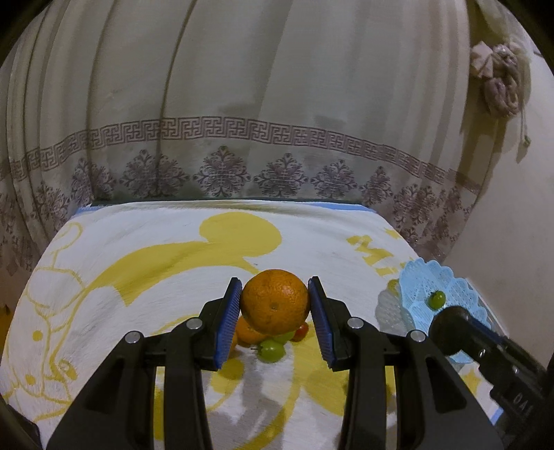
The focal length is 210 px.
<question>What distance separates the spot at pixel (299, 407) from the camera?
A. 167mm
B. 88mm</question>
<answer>A</answer>
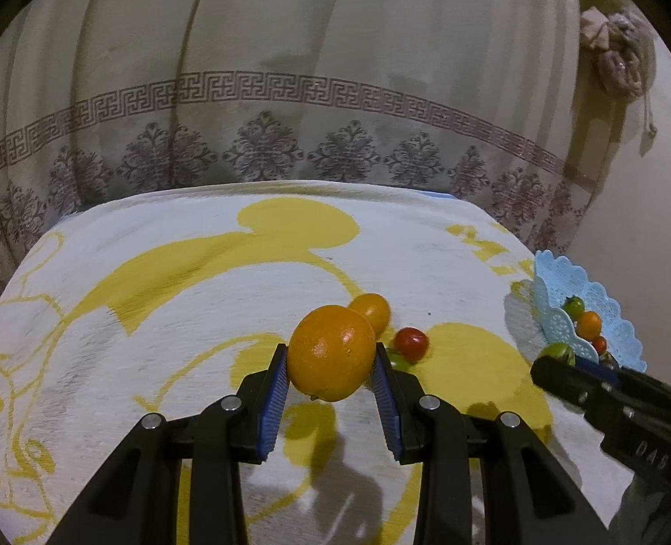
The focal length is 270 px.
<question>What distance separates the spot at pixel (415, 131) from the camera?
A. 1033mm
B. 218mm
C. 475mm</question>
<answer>C</answer>
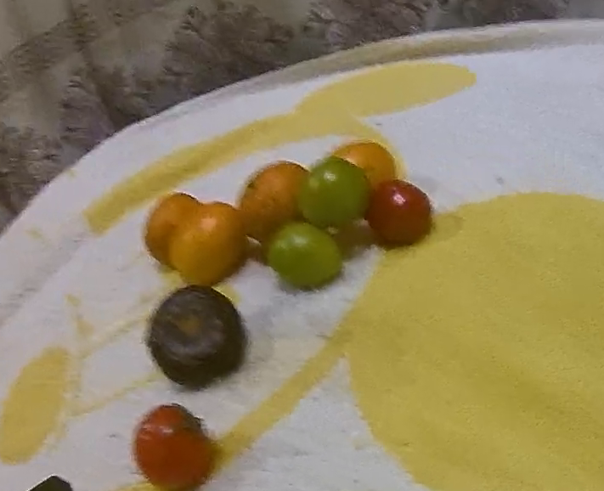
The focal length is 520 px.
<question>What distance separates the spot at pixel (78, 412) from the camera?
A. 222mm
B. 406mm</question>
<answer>A</answer>
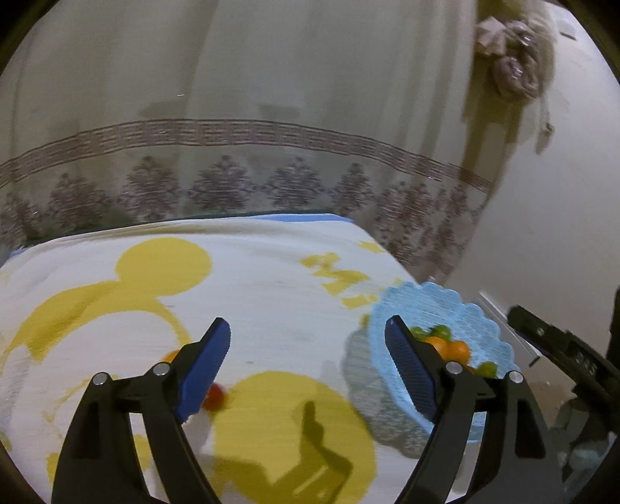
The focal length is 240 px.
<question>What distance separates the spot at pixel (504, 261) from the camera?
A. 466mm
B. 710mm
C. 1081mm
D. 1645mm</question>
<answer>B</answer>
